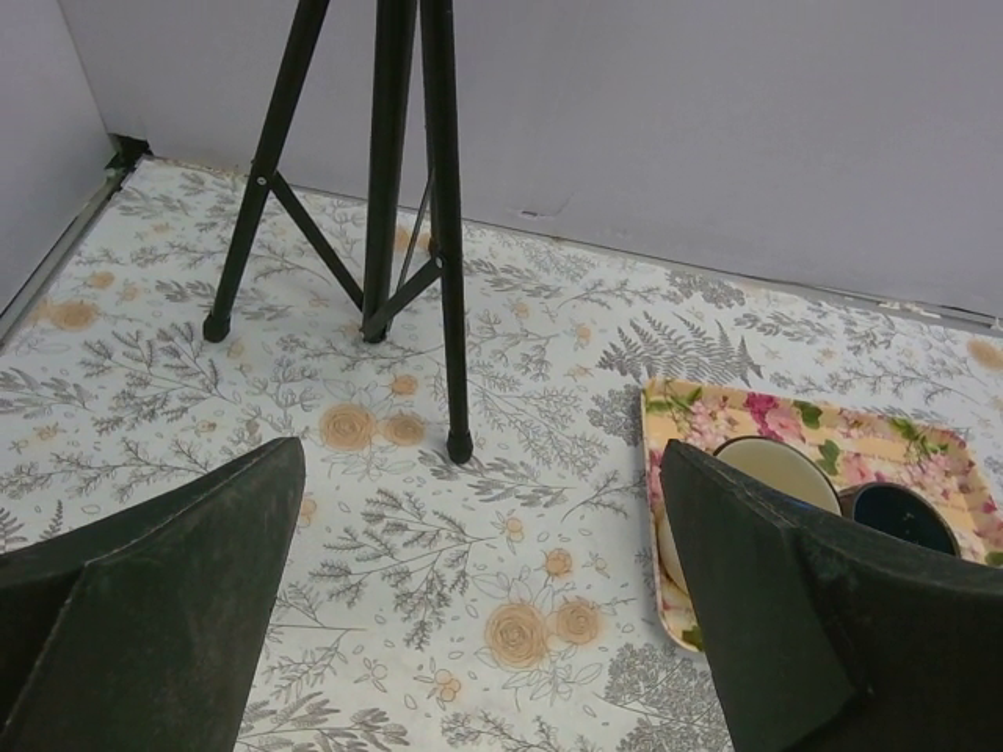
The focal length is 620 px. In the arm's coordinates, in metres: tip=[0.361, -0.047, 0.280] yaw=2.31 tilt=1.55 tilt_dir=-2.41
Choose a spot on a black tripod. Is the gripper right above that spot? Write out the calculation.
Black tripod: pixel (293, 77)
Going straight down, the gripper lands at: (393, 688)
Gap right in the picture ≈ -0.092 m
Gap up in the picture ≈ 0.233 m
Picture right, in the arm's axes = (cos(yaw), sin(yaw)) = (cos(2.31), sin(2.31)) = (-0.674, 0.739)
Picture up, in the arm's axes = (-sin(yaw), cos(yaw)) = (-0.739, -0.674)
Move = gap right × picture right + gap up × picture up = -0.092 × (-0.674, 0.739) + 0.233 × (-0.739, -0.674) = (-0.110, -0.225) m
Target = tip + move = (0.361, -0.047) + (-0.110, -0.225) = (0.251, -0.272) m
Distance to move = √((-0.110)² + (-0.225)²) = 0.250 m
Lined up (within 0.02 m)? 0.250 ≥ 0.02, so no
